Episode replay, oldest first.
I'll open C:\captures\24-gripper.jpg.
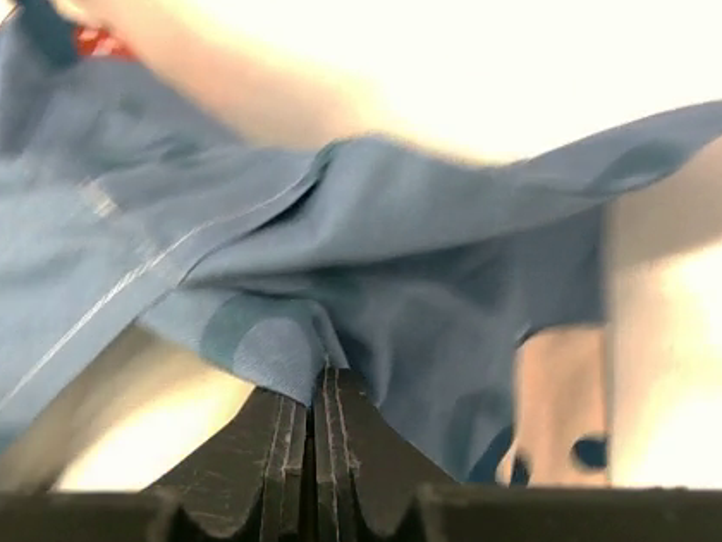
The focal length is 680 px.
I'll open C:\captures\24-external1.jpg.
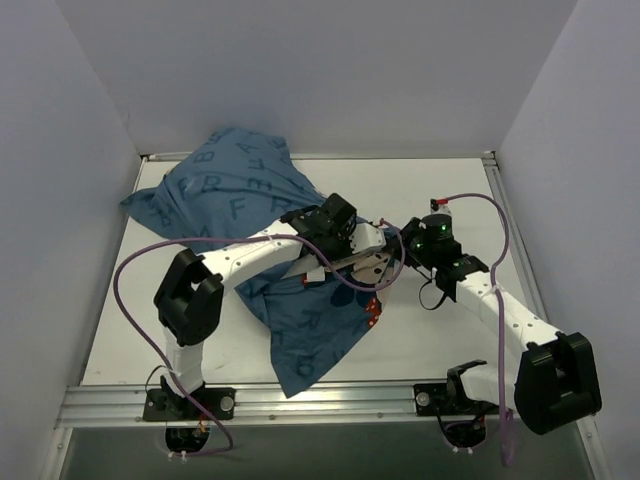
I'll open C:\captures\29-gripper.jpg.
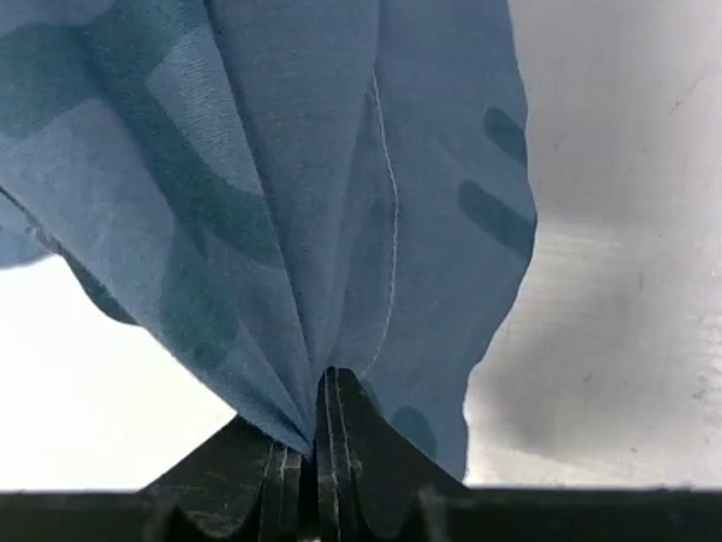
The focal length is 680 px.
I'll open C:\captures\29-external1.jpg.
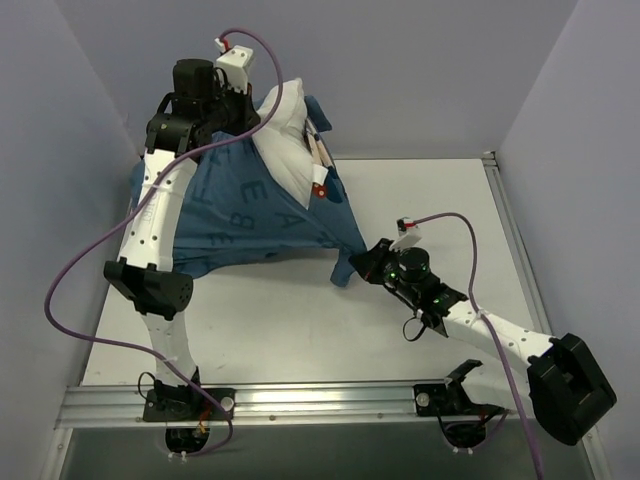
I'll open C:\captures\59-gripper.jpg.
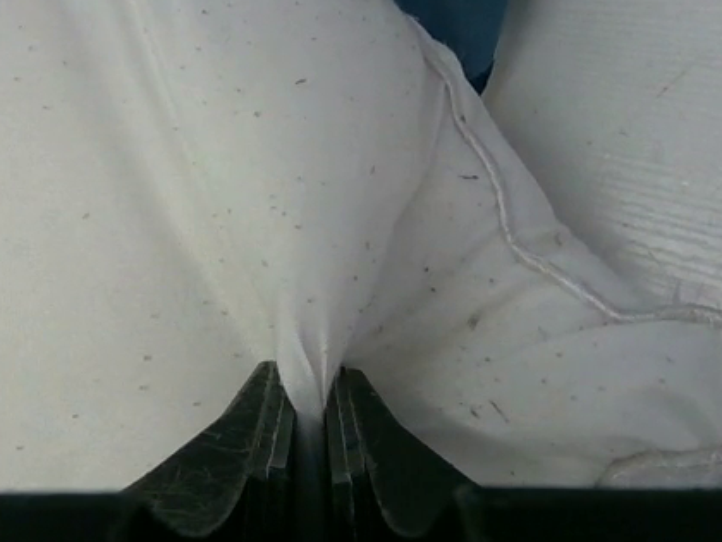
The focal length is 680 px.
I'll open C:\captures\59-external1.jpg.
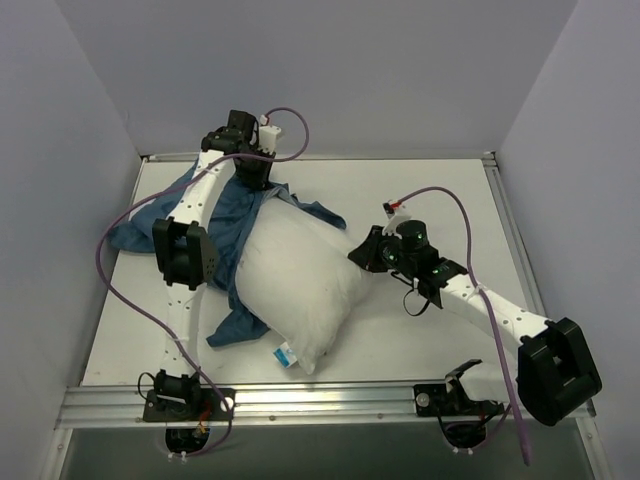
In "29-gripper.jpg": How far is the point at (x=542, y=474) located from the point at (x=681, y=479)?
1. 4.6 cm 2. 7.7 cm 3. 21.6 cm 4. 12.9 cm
1.
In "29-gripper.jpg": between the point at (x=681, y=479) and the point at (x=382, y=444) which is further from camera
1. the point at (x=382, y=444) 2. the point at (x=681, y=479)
2.
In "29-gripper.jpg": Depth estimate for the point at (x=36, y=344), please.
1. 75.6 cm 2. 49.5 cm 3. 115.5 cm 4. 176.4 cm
2.
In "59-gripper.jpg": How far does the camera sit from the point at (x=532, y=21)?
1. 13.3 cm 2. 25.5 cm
2.
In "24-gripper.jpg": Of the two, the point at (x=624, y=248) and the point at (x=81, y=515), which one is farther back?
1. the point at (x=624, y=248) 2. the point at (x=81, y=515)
1.
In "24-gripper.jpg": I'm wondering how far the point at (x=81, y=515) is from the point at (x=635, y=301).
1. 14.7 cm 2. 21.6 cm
2.
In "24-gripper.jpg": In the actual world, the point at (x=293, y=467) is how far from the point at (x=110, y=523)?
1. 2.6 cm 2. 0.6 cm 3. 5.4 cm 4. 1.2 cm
3.
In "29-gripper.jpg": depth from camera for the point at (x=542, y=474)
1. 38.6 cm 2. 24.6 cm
2.
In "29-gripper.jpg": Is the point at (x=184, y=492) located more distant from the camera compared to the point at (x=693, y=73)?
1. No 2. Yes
1.
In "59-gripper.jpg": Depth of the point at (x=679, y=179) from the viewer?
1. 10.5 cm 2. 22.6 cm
2.
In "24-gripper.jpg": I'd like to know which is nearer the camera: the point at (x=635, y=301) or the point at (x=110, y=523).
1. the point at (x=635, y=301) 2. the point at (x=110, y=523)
2.
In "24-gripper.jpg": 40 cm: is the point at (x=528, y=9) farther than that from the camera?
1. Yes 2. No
2.
